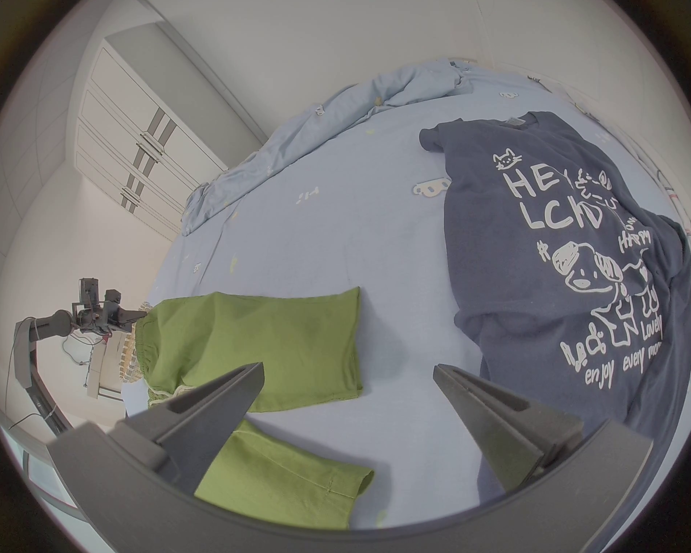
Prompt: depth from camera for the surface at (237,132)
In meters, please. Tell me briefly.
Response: Estimated at 1.068 metres.

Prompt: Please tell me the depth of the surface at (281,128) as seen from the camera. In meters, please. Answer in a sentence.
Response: It's 0.603 metres away.

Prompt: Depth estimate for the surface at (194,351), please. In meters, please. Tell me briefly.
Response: Around 0.208 metres.

